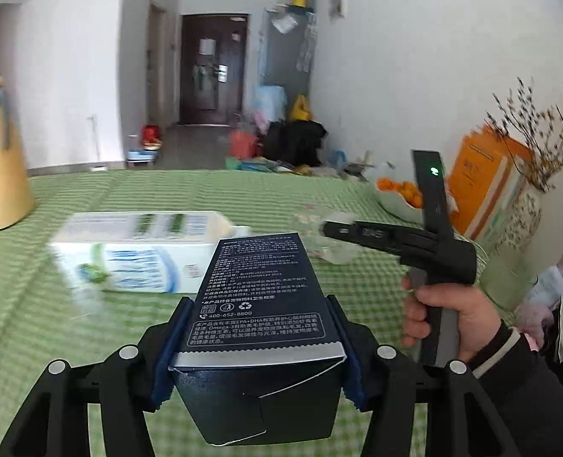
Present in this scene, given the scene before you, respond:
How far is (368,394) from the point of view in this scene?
2.43 inches

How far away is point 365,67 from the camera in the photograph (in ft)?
4.267

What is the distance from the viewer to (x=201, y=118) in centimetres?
423.5

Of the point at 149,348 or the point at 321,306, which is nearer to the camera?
the point at 149,348

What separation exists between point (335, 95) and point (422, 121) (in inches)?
46.45

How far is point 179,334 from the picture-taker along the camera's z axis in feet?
0.280

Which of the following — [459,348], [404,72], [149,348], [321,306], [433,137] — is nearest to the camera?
[149,348]

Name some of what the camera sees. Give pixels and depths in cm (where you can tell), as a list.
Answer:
- white milk carton (140, 252): 20.6 cm
- dark blue carton (259, 290): 11.7 cm
- green checked tablecloth (4, 332)

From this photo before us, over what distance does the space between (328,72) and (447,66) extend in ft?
5.055

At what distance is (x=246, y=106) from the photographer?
421.9 centimetres

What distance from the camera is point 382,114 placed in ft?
3.882

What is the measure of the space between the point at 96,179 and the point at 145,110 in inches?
117.62

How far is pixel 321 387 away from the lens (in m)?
0.077

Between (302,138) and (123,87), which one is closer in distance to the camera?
(302,138)

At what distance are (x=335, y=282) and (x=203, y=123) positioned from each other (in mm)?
4678

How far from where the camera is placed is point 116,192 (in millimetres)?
421

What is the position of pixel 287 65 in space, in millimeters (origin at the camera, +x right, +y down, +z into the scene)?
(108, -1769, 2439)

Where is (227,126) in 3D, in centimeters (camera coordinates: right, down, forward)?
(-92.5, -183.7, 435.8)
